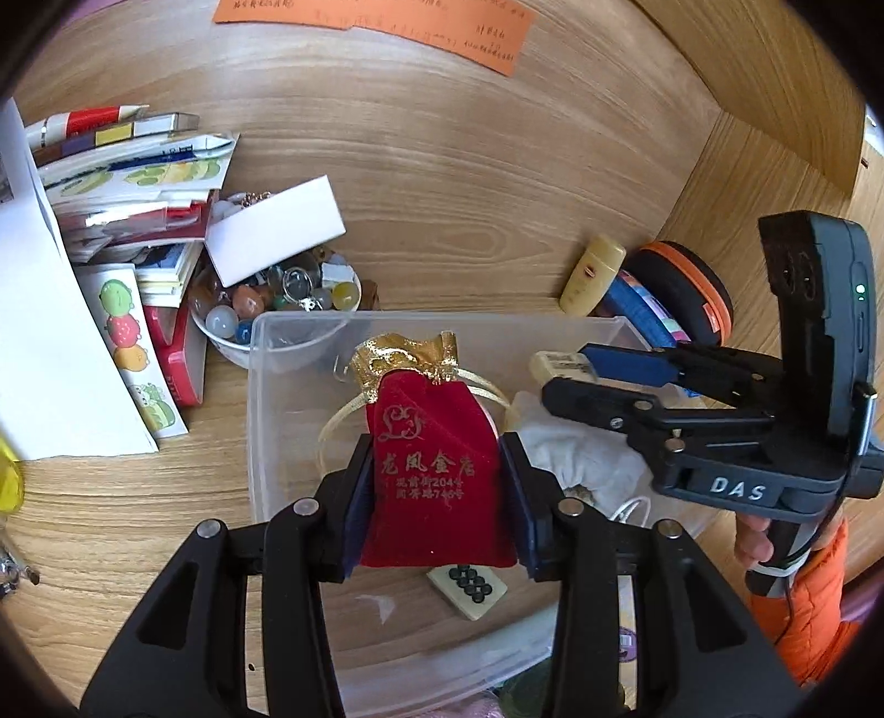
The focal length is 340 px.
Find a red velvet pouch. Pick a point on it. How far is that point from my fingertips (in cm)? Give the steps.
Where the fingertips would meet: pixel (440, 444), depth ≈ 13.1 cm
Red velvet pouch: pixel (434, 470), depth ≈ 9.3 cm
Forward = object depth - fingertip depth = 9.3 - 13.1 = -3.8 cm
Right of the fingertips ≈ -0.2 cm
Down from the fingertips ≈ -0.2 cm
Total distance = √(forward² + right² + down²) = √((-3.8)² + (-0.2)² + (-0.2)²) = 3.8 cm
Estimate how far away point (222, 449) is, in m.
0.157
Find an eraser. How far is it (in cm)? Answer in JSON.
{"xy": [561, 365], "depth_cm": 16.4}
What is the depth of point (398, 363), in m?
0.124
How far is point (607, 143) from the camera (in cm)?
25.8
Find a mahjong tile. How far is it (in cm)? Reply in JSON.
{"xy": [467, 591], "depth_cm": 12.9}
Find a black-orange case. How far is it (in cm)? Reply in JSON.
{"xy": [685, 288], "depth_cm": 30.7}
